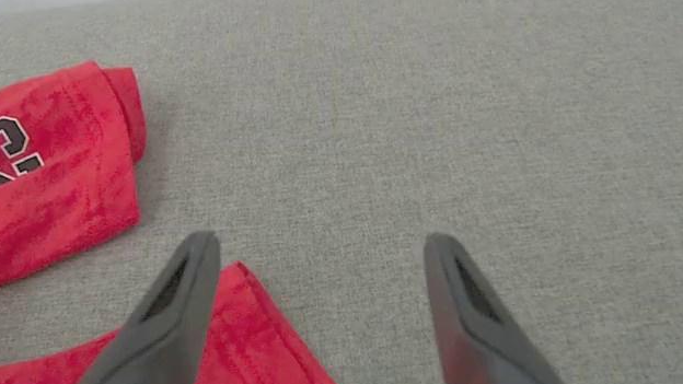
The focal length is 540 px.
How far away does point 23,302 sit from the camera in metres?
0.200

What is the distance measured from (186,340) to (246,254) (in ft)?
0.424

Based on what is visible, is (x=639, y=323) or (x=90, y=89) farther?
(x=90, y=89)

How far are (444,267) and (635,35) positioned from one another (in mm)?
274

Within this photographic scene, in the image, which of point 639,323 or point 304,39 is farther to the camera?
point 304,39

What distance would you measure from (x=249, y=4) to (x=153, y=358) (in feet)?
1.019

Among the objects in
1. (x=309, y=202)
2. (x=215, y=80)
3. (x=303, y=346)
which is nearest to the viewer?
(x=303, y=346)

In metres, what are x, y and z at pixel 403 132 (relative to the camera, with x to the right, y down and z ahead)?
(0.028, -0.028, 0.254)

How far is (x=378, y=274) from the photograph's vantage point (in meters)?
0.205

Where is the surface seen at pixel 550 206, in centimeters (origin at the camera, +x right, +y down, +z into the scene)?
(8.5, 0.6, 22.4)

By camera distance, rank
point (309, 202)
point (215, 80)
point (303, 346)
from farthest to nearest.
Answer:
point (215, 80) → point (309, 202) → point (303, 346)

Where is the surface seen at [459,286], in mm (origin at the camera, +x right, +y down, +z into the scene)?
(20, 16, 95)

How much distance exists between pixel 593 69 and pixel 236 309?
0.723 ft

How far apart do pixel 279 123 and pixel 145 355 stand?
0.193m

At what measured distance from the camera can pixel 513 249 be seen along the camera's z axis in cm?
21.1

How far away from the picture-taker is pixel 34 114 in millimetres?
227

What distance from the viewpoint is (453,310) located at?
9.1 cm

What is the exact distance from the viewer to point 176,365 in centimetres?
8.1

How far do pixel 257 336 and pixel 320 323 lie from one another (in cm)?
2.3

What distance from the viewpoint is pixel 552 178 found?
0.768 ft

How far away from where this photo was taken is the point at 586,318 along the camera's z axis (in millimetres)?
193

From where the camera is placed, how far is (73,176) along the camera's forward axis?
0.715 feet

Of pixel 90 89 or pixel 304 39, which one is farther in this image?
pixel 304 39
